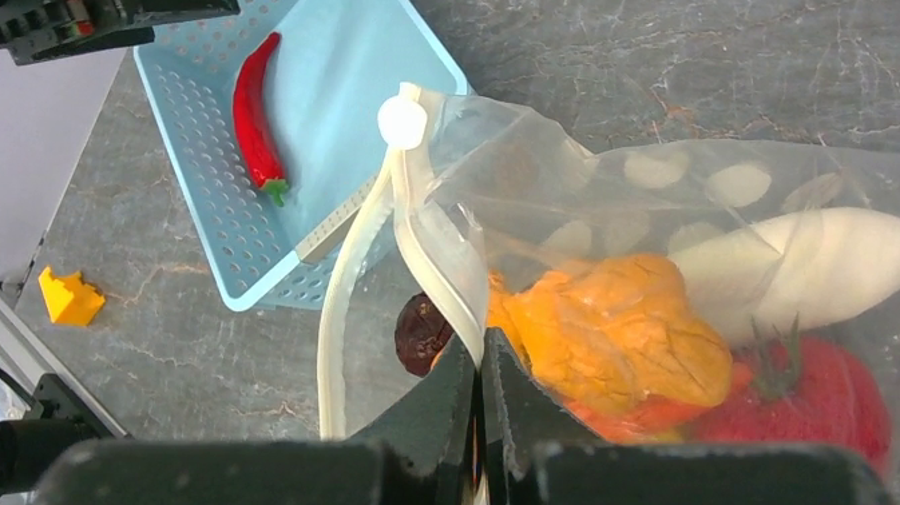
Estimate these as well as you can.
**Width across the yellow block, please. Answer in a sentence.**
That'd be about 6.1 cm.

